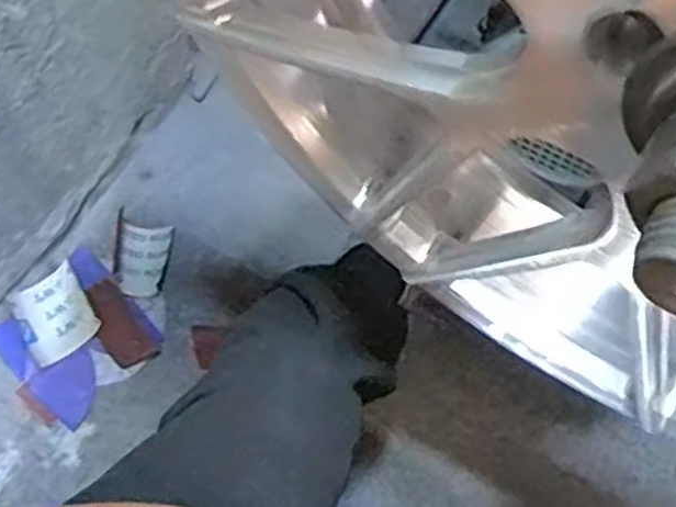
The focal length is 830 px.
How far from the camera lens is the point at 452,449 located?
0.89 meters

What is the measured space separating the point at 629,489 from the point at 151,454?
0.60m

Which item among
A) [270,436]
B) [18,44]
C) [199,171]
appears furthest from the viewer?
[199,171]

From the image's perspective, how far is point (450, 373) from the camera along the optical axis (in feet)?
2.94

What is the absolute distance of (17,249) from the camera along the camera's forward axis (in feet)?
2.88

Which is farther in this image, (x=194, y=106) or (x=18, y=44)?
(x=194, y=106)

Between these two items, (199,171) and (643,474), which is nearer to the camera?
(643,474)

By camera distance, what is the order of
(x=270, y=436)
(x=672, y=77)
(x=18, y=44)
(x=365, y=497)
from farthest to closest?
(x=365, y=497) → (x=18, y=44) → (x=270, y=436) → (x=672, y=77)

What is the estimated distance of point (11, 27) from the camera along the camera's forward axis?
28.20 inches

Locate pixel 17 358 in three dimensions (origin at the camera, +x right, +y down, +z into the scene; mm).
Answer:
(-338, 110, 883)

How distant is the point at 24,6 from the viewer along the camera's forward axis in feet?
2.35

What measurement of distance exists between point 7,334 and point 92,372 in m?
0.10

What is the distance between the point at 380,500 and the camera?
0.85 meters

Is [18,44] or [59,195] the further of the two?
[59,195]

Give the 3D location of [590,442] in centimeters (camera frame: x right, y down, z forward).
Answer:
(27.1, 20.3, 88.9)

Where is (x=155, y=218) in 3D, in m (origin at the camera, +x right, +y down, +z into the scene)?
(-0.212, -0.040, 0.970)

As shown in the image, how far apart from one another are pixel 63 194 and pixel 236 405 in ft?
1.76

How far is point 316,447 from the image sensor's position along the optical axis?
0.46 meters

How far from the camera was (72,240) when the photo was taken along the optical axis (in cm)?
95.0

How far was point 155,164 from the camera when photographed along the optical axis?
39.91 inches

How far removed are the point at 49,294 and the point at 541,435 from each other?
55.6 centimetres

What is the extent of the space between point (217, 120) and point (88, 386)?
35.6 cm

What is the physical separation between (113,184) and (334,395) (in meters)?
0.61
